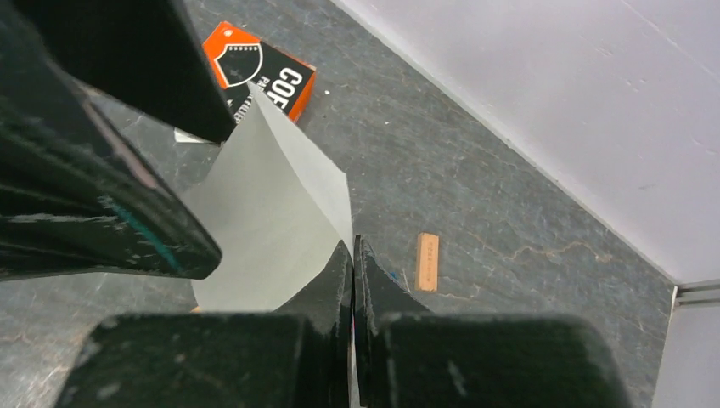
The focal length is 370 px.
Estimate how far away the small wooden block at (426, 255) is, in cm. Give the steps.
Real size ≈ 7.5 cm
Edges: (425, 290), (428, 233)
Apparent size = √((428 − 425)² + (290 − 233)²) = 57 px
Depth = focal length × real size / apparent size = 370 × 7.5 / 57 = 48.7 cm
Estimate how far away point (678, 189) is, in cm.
51.3
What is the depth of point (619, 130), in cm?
50.6
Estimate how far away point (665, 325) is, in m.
0.56
